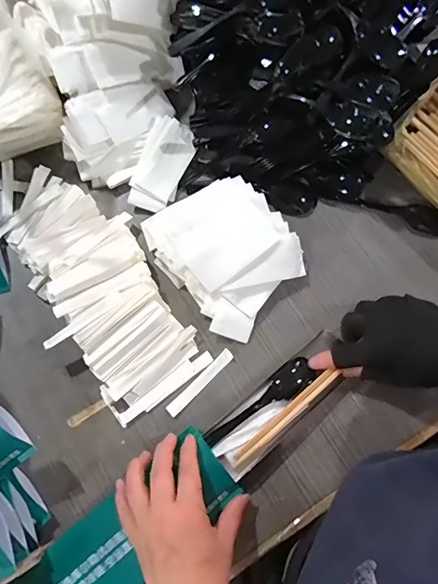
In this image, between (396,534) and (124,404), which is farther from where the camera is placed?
(124,404)

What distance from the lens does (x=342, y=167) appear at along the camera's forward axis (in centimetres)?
48.4

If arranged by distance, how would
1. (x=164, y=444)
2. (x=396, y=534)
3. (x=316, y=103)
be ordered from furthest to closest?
(x=316, y=103) > (x=164, y=444) > (x=396, y=534)

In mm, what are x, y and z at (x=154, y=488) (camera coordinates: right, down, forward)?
(-56, 172, 370)

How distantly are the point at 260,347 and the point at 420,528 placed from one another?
22.7 centimetres

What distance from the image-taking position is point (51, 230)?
459mm

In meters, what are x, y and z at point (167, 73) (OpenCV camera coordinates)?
(-0.065, -0.274, 0.531)

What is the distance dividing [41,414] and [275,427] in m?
0.243

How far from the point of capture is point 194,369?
0.451 metres

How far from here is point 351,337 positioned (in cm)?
44.1

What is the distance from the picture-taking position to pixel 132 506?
0.371m

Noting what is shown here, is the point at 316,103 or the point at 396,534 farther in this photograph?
the point at 316,103

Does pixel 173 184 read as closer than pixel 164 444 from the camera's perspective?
No

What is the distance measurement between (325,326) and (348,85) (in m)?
0.256

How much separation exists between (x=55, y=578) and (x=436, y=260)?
511mm

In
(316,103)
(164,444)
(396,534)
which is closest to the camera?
(396,534)

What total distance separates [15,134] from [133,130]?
0.416ft

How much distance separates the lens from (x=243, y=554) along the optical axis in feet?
1.334

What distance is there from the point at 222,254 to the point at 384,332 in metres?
0.185

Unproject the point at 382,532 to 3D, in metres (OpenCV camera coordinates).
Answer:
(0.114, 0.167, 0.295)

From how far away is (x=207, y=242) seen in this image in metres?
0.447

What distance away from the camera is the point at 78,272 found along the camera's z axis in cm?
44.2

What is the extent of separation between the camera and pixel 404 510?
296 millimetres
